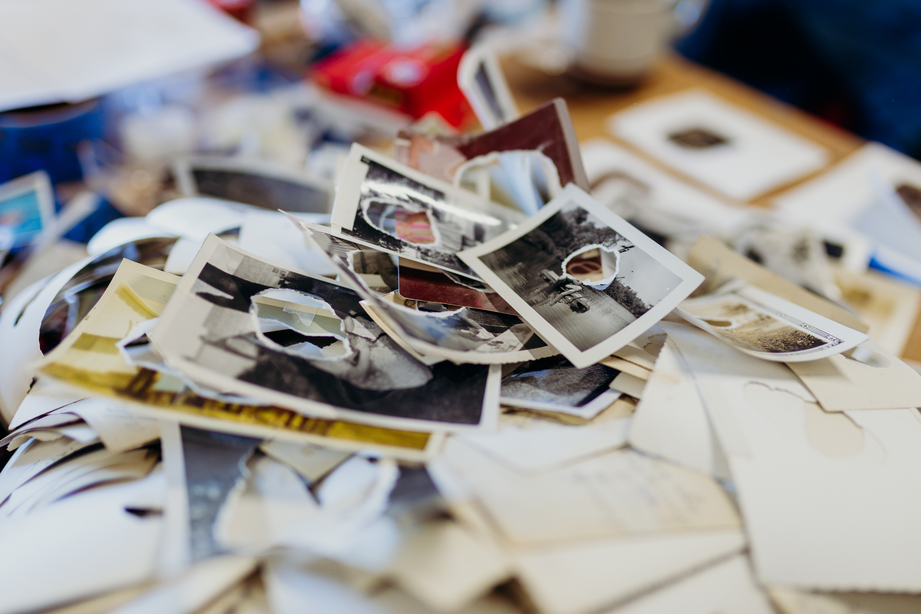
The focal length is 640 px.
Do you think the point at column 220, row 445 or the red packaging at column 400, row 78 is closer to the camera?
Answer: Going with the point at column 220, row 445.
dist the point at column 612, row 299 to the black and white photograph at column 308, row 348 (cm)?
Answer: Around 9.7 centimeters, point to point.
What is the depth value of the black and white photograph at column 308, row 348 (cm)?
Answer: I'd say 19.4 centimeters.
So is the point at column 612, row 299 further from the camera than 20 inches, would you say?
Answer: no
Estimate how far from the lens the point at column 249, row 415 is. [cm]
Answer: Depth: 17.4 centimeters.
